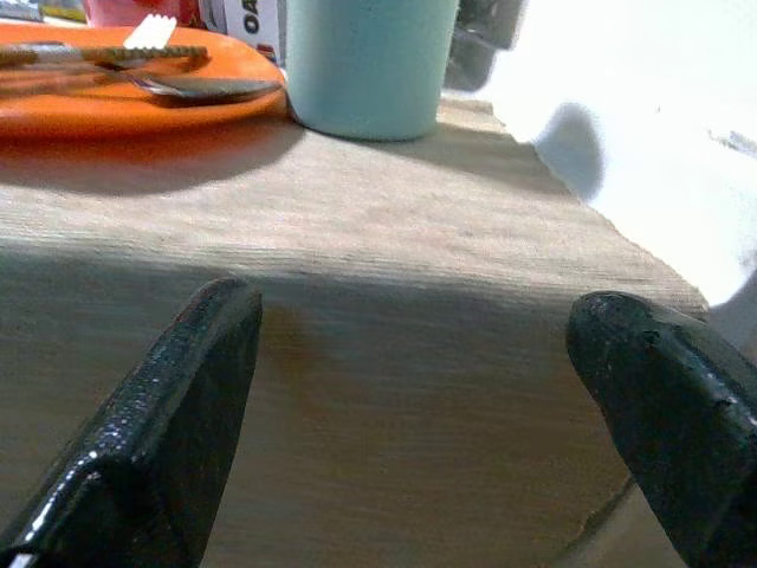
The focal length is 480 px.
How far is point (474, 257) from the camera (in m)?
0.130
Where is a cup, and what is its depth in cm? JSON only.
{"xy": [368, 66], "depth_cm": 20.9}
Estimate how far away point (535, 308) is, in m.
0.123
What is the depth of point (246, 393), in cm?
9.2
